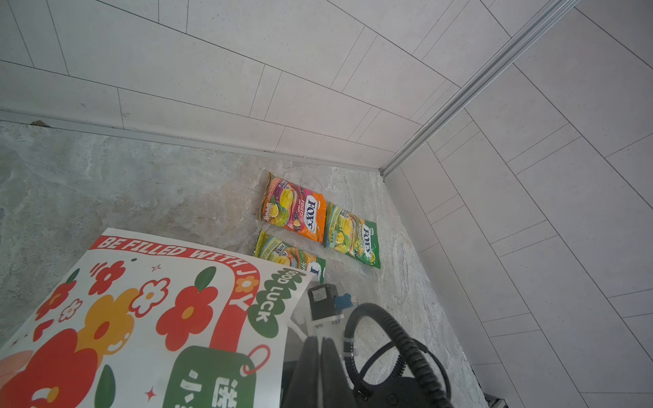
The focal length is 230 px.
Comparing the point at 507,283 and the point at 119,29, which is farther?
the point at 507,283

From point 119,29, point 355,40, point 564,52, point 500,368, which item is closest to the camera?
point 119,29

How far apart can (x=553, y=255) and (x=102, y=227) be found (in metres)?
0.912

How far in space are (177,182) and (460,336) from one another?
0.860 meters

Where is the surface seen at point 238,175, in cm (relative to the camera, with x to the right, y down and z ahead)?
(-17.9, -9.2, 53.2)

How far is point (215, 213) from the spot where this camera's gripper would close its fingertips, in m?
0.423

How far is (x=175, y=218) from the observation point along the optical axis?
16.42 inches

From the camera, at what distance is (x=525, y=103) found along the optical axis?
22.21 inches

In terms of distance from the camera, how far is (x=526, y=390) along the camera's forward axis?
575 millimetres

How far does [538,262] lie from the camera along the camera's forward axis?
55.4cm

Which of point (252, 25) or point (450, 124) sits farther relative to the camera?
point (450, 124)

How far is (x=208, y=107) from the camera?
0.485 m

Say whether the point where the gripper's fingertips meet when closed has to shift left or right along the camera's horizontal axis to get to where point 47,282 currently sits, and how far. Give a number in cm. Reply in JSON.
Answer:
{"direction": "left", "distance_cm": 35.4}

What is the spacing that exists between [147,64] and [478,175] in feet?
2.652

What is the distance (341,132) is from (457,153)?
36.2 cm

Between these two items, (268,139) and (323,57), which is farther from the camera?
(268,139)

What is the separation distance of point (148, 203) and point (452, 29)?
27.81 inches

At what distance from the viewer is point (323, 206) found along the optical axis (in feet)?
1.958

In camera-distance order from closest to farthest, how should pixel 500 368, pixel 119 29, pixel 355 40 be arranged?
pixel 119 29 < pixel 355 40 < pixel 500 368

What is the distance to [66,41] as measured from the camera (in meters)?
0.335

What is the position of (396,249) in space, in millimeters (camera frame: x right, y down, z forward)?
(244, 92, 690)

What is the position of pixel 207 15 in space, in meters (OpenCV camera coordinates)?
(-0.169, -0.298, 0.359)

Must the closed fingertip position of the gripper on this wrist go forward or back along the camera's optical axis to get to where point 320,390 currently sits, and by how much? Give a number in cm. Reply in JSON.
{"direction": "back", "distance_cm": 2.9}

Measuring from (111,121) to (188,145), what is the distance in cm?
13.5

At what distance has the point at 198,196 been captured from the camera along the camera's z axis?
46.0 centimetres

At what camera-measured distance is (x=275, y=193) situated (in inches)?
20.33

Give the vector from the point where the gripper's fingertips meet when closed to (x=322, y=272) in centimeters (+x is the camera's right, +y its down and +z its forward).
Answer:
(1.6, 6.2, 40.6)
